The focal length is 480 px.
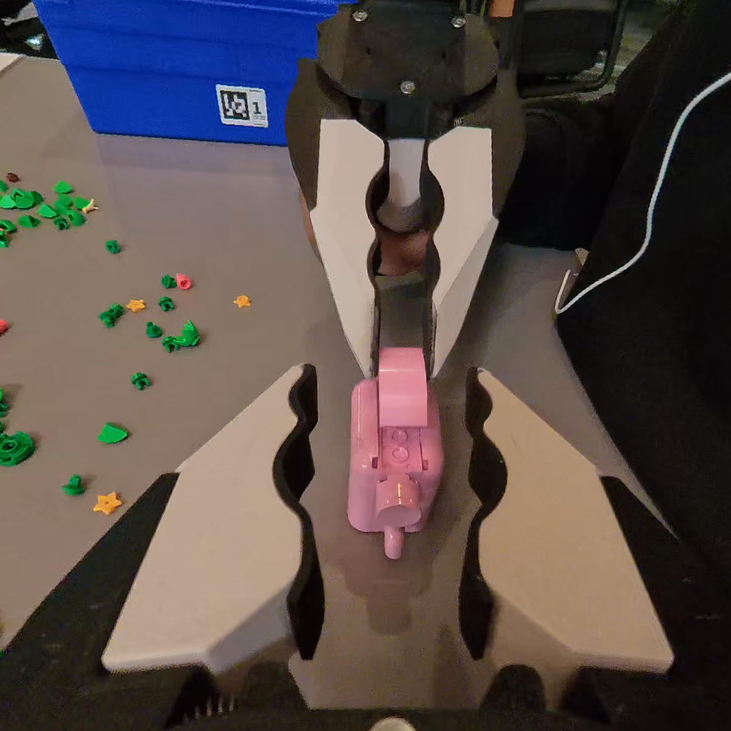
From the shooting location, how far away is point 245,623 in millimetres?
64

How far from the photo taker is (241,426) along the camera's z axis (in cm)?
10.8

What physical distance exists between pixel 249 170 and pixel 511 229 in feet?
0.756

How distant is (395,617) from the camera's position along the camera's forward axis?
0.173 metres

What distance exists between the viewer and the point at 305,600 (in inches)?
2.64

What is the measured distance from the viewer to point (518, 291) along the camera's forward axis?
0.341 m

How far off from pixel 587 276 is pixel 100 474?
0.907 ft

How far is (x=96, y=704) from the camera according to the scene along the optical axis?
0.056 m

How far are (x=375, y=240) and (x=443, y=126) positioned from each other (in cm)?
6.3

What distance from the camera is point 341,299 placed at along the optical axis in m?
0.175

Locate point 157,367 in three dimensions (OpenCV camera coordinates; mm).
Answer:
(-108, 3, 265)

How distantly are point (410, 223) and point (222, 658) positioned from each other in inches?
8.26

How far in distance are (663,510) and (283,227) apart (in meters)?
0.311

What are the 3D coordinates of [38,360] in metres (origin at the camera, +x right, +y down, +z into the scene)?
(-0.167, 0.000, 0.264)

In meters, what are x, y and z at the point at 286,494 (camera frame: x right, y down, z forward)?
(-0.014, 0.024, 0.087)

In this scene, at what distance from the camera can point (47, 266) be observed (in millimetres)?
325

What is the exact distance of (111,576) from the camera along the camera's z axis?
0.073 meters
